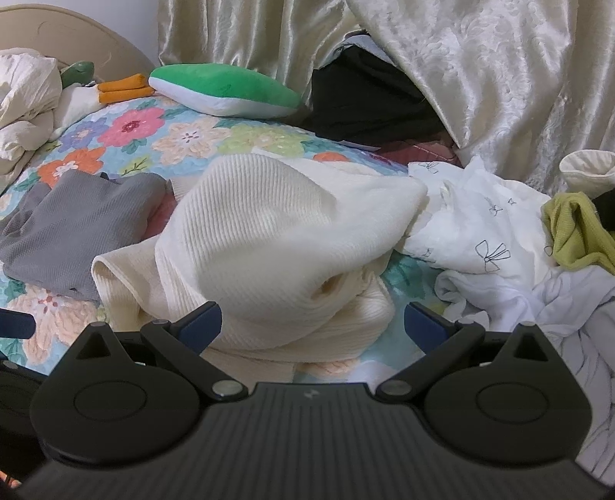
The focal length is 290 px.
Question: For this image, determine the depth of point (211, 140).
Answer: Approximately 18.4 inches.

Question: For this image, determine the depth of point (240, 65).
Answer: Approximately 26.3 inches.

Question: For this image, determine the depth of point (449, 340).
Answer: Approximately 3.1 inches.

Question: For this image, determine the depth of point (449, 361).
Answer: Approximately 2.7 inches.

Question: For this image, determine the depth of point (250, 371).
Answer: Approximately 7.3 inches.

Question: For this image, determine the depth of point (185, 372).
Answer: Approximately 2.5 inches.

